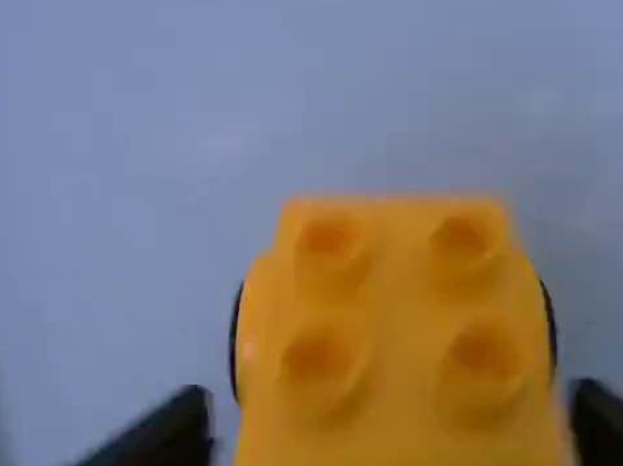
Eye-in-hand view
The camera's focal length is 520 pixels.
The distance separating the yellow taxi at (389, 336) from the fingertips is 3 cm.
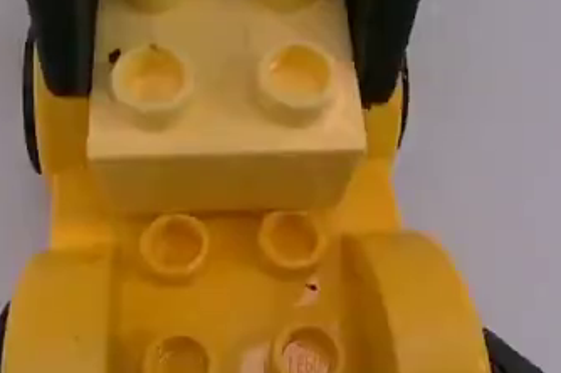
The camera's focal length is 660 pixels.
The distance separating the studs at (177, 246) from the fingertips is 2 cm.
